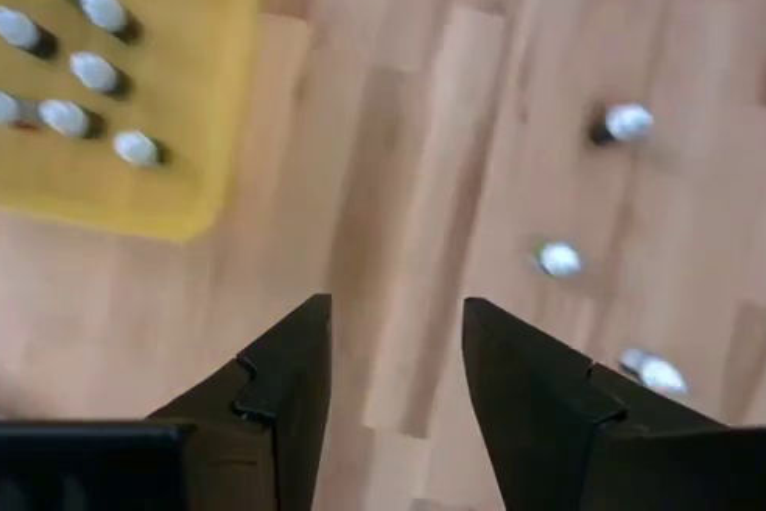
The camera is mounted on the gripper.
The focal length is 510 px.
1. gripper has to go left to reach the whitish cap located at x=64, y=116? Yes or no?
yes
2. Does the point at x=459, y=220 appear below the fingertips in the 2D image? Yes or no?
no
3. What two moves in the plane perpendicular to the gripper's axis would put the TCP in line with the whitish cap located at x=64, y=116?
17.6 cm left and 2.2 cm up
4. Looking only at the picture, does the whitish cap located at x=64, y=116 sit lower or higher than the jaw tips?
higher
